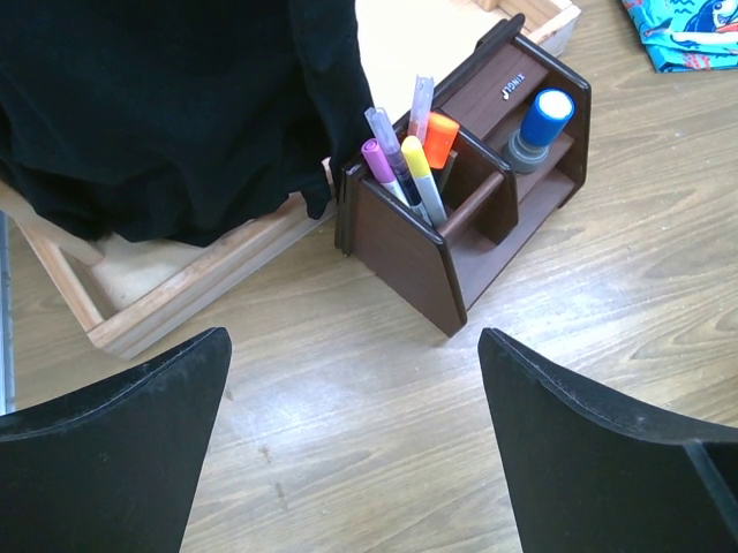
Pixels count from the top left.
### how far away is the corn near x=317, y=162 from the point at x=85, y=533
I don't see the corn anywhere in the frame.

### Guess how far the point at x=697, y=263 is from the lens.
From where the picture was taken, the point at x=697, y=263 is about 17.2 inches away.

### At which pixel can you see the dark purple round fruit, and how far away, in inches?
I can't spot any dark purple round fruit.

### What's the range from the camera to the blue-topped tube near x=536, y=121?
The camera sees the blue-topped tube near x=536, y=121 at a depth of 12.4 inches.

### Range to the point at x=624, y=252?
In this image, the depth of the point at x=624, y=252 is roughly 17.3 inches.

